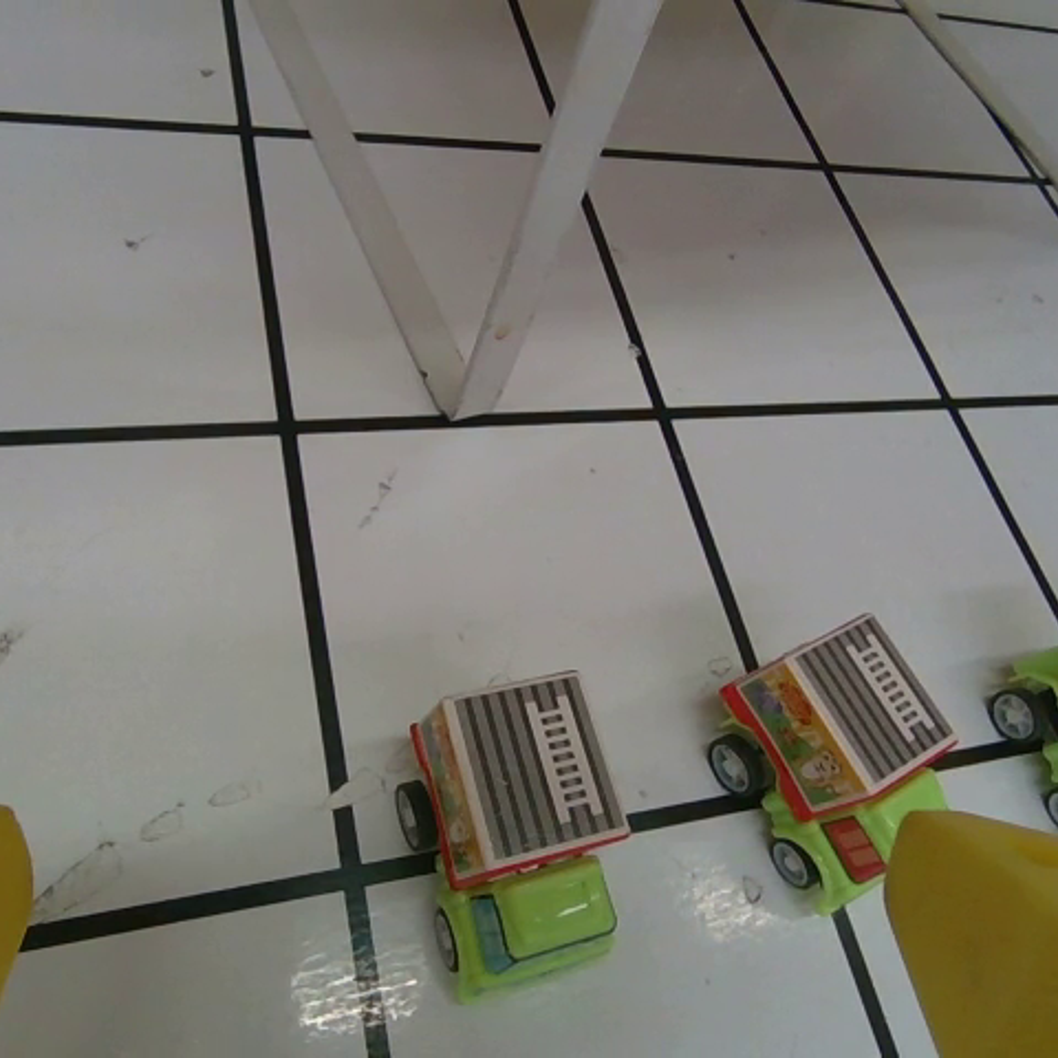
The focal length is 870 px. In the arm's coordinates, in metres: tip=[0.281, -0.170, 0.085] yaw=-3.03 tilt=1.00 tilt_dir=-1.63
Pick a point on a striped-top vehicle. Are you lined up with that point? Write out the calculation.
Striped-top vehicle: pixel (516, 781)
Where the gripper would land if it went straight down: (346, 920)
Offset right in the image ≈ 0.021 m
Offset up in the image ≈ 0.018 m
Image right, in the arm's axes = (cos(yaw), sin(yaw)) = (cos(-3.03), sin(-3.03)) = (-0.994, -0.111)
Image up, in the arm's axes = (-sin(yaw), cos(yaw)) = (0.111, -0.994)
Move = offset right × image right + offset up × image up = 0.021 × (-0.994, -0.111) + 0.018 × (0.111, -0.994) = (-0.019, -0.020) m
Target = tip + move = (0.281, -0.170) + (-0.019, -0.020) = (0.262, -0.190) m
Distance to move = √((-0.019)² + (-0.020)²) = 0.028 m
Lined up (within 0.02 m)? 0.028 ≥ 0.02, so no
